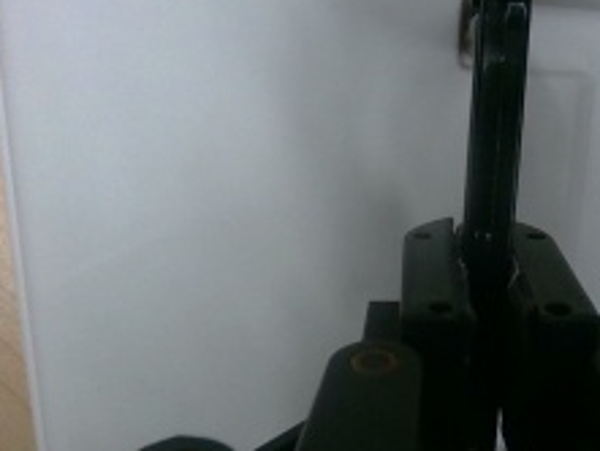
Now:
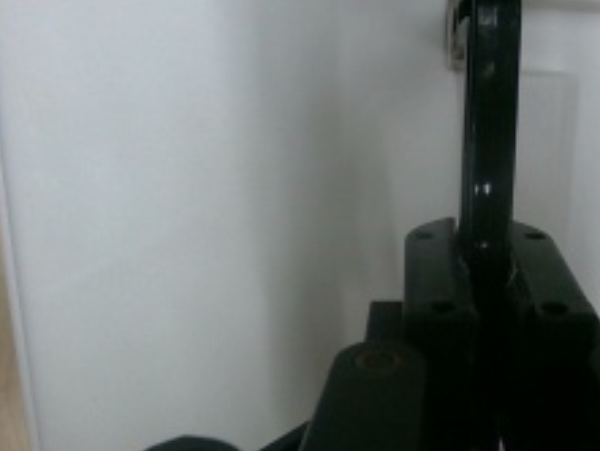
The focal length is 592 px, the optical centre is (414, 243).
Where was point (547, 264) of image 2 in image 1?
on the gripper
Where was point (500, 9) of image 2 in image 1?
moved
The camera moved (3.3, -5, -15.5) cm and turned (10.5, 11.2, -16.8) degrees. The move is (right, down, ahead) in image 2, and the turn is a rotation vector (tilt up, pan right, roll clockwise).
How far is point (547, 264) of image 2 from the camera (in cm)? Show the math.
Same point in image 1: it moves with the camera, so can't triangulate
Depth by eye ≈ 9.3 cm
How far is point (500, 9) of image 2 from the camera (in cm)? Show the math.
Same point in image 1: it moved, so can't triangulate
Depth by eye ≈ 8.2 cm
